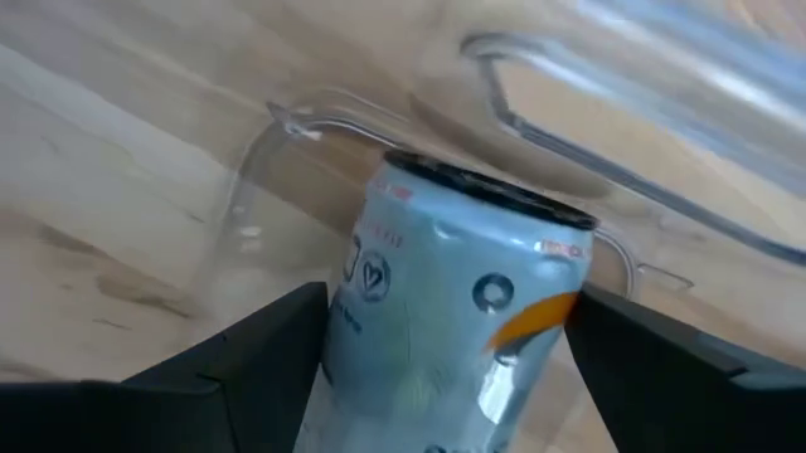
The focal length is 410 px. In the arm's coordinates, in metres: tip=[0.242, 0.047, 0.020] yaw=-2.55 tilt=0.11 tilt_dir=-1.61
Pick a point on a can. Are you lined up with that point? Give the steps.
Can: at (469, 263)
Where the gripper would land: (451, 297)
Offset right in the image ≈ -0.001 m
Offset up in the image ≈ 0.019 m
Image right, in the arm's axes = (cos(yaw), sin(yaw)) = (cos(-2.55), sin(-2.55)) = (-0.830, -0.558)
Image up, in the arm's axes = (-sin(yaw), cos(yaw)) = (0.558, -0.830)
Move = offset right × image right + offset up × image up = -0.001 × (-0.830, -0.558) + 0.019 × (0.558, -0.830) = (0.011, -0.015) m
Target = tip + move = (0.242, 0.047) + (0.011, -0.015) = (0.253, 0.032) m
Length of the move = √(0.011² + (-0.015)²) = 0.019 m
Lined up (within 0.02 m)? 0.019 < 0.02, so yes
